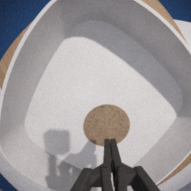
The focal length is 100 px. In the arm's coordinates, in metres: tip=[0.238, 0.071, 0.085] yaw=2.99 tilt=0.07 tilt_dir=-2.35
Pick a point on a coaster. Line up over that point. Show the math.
Coaster: at (106, 124)
Spot straight below the gripper: (105, 123)
Offset right in the image ≈ 0.002 m
Offset up in the image ≈ -0.004 m
Image right, in the arm's axes = (cos(yaw), sin(yaw)) = (cos(2.99), sin(2.99)) = (-0.989, 0.151)
Image up, in the arm's axes = (-sin(yaw), cos(yaw)) = (-0.151, -0.989)
Move = offset right × image right + offset up × image up = 0.002 × (-0.989, 0.151) + (-0.004) × (-0.151, -0.989) = (-0.001, 0.004) m
Target = tip + move = (0.238, 0.071) + (-0.001, 0.004) = (0.237, 0.075) m
Length of the move = √((-0.001)² + 0.004²) = 0.004 m
Already lined up (within 0.02 m)? 0.004 < 0.02, so yes
